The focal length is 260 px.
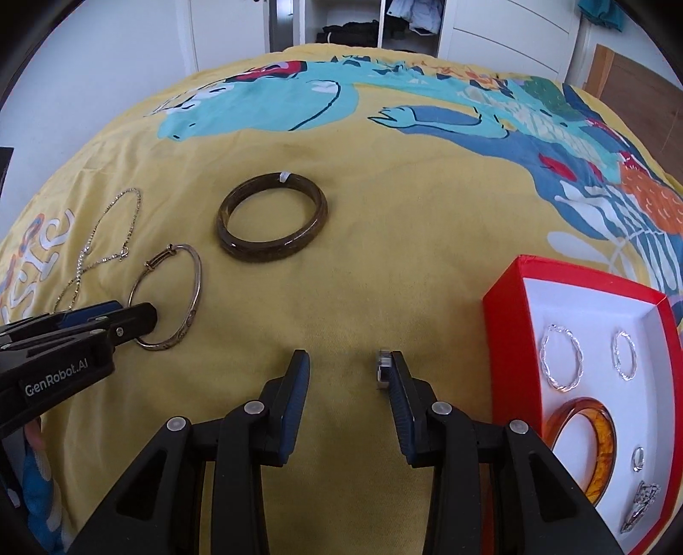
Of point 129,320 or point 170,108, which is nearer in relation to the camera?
point 129,320

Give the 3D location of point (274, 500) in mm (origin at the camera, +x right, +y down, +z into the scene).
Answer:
(-30, 86, 79)

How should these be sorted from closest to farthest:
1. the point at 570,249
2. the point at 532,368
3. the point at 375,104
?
the point at 532,368 < the point at 570,249 < the point at 375,104

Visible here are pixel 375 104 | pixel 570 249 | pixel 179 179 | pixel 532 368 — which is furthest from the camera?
pixel 375 104

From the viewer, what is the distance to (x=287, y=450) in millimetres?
64

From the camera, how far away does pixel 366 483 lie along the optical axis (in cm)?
8.6

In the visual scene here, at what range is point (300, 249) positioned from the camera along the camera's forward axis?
0.482 feet

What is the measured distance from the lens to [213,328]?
0.391 feet

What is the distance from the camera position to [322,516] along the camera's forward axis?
0.250ft

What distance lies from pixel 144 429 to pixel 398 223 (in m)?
0.184

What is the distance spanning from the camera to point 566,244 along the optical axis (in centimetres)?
15.2

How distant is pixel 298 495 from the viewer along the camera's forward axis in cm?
8.2

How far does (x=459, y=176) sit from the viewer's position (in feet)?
0.603

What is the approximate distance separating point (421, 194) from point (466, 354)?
0.113m

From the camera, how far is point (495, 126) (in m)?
0.267

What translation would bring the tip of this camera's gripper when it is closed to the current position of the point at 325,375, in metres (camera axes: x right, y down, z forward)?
(-0.010, 0.000, -0.020)

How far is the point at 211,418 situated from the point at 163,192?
0.189 meters

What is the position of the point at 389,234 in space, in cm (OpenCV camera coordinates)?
(2.5, -3.4, 15.2)

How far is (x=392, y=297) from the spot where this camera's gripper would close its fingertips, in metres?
0.040

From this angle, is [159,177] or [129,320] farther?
[159,177]

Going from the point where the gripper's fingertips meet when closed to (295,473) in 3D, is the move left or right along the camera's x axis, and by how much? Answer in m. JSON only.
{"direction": "left", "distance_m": 0.023}

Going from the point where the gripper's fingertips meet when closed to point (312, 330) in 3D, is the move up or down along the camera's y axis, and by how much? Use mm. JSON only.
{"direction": "up", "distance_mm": 18}

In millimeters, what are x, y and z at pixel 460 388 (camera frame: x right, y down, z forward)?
(50, 44, 105)

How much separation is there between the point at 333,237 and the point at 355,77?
1.349 feet

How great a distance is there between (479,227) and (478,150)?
0.123 m

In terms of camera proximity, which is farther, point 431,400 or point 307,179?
point 307,179

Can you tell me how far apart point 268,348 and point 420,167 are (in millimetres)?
171
